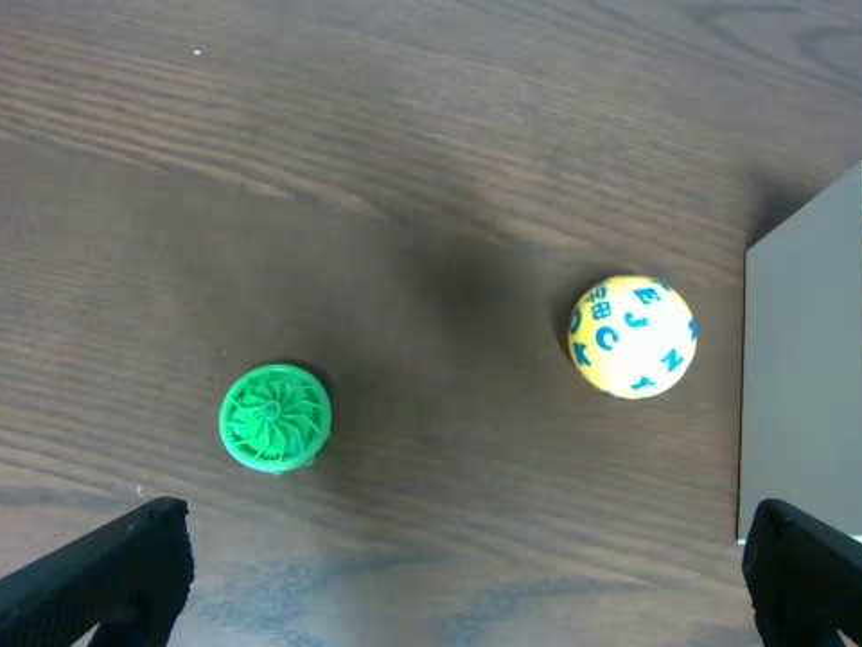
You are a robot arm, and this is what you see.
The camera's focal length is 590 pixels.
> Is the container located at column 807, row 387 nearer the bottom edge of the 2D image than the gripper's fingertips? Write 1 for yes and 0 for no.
0
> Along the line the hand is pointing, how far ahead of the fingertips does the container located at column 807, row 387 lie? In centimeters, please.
18 cm
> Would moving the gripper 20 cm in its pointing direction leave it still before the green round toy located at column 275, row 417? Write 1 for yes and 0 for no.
0
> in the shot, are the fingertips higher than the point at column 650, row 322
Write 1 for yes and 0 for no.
0
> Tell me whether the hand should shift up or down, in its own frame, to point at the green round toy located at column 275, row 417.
Down
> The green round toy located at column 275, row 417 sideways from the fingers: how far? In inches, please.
Left 3 in
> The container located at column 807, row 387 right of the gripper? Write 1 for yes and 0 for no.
1
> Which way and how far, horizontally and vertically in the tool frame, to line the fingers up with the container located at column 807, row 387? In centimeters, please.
Right 17 cm / down 8 cm
